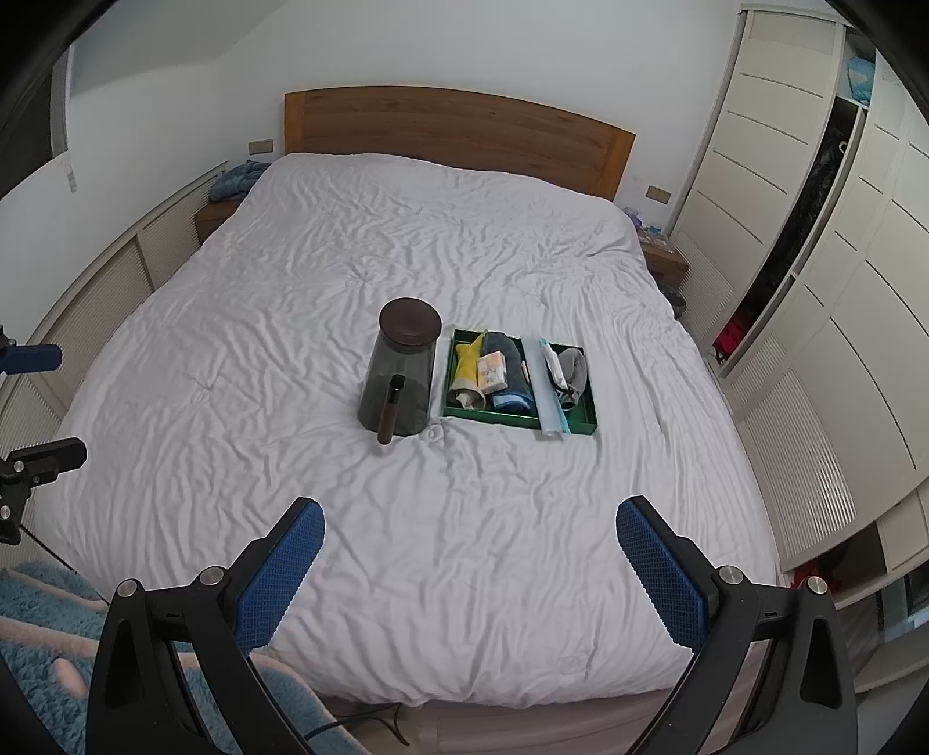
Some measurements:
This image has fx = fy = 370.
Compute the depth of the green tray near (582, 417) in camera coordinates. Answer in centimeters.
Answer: Around 67.9 centimeters.
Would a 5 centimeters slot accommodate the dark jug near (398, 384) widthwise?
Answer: nope
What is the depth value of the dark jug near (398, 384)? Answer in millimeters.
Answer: 499 millimeters from the camera.
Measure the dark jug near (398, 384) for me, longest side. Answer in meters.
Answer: 0.211 meters.
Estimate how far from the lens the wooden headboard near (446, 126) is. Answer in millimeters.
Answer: Around 1384 millimeters.
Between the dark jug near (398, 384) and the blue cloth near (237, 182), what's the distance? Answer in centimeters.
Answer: That's roughly 182.0 centimeters.
